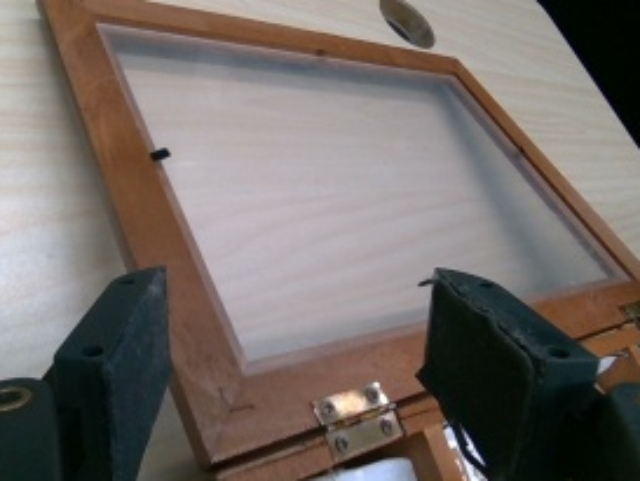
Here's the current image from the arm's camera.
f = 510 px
- Not the length, the width: how wide is the hinge located at 355,414? (in inches)
- 0.6 inches
- Estimate how far from the lens the hinge located at 355,414 is. (in inches)
- 5.3 inches
